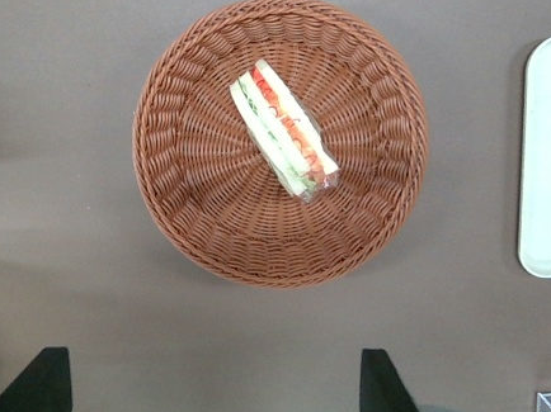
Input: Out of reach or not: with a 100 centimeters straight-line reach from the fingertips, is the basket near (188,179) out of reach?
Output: no
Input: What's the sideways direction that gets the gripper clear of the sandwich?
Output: left
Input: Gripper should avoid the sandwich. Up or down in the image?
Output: down
